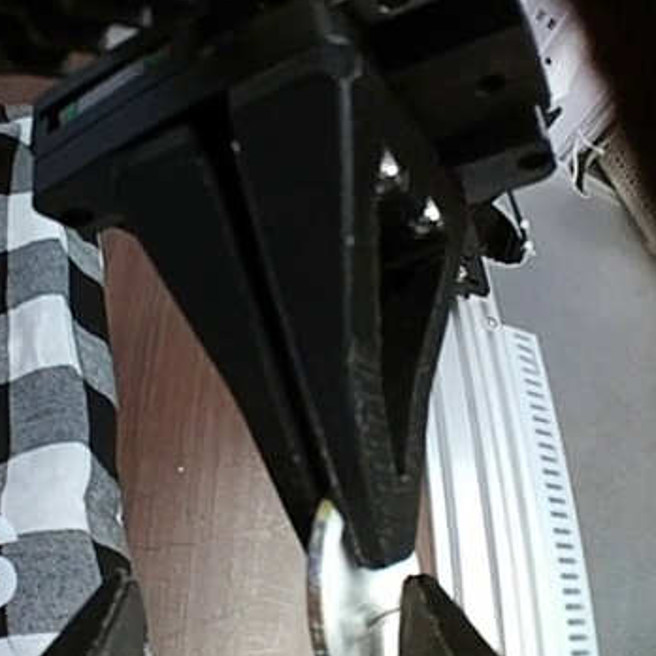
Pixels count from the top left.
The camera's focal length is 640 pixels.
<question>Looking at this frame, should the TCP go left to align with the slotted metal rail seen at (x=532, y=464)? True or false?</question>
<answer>false</answer>
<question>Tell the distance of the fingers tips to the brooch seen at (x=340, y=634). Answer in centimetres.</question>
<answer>1.5 cm in a straight line.</answer>
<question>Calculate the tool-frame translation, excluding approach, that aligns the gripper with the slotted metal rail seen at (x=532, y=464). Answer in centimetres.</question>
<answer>It's 18.6 cm right and 20.5 cm down.</answer>
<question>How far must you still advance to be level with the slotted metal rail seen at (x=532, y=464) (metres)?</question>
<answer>0.257 m from the fingertips.</answer>
